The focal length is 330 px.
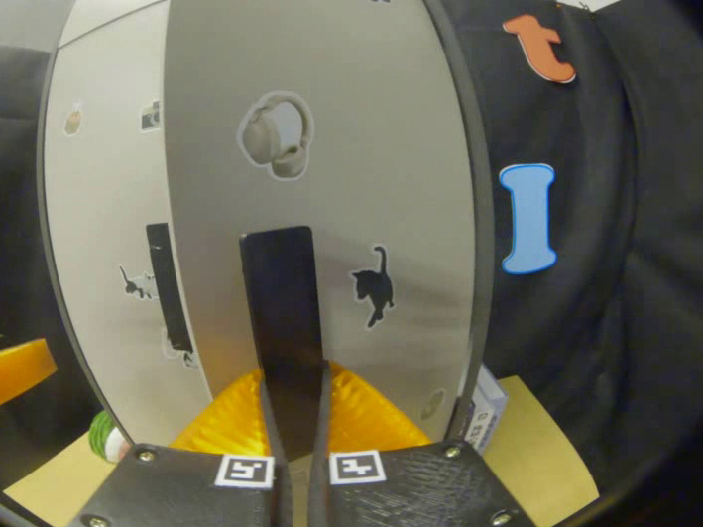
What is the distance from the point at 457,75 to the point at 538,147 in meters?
0.642

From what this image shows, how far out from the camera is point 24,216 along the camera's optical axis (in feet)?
1.497

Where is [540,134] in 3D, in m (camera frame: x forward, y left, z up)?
(0.696, -0.543, 0.377)

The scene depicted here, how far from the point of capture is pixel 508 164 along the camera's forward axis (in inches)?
29.12

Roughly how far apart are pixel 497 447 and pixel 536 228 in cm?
65.0

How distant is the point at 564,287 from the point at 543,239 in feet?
0.630

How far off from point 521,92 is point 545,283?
0.608 metres

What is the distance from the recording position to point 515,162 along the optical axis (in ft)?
2.412

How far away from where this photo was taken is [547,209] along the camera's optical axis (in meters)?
0.753

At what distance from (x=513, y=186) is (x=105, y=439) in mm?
1202

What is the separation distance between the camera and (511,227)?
2.581ft

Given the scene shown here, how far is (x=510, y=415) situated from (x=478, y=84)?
1.018m

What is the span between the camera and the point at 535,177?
735 mm

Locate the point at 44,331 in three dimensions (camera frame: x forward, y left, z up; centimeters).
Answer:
(53.7, 80.8, -24.3)

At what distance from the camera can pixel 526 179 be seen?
2.436ft

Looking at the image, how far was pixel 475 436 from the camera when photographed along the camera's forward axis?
0.485 metres

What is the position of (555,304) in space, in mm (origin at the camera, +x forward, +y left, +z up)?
(823, -632, -153)

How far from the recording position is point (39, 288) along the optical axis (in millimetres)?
516
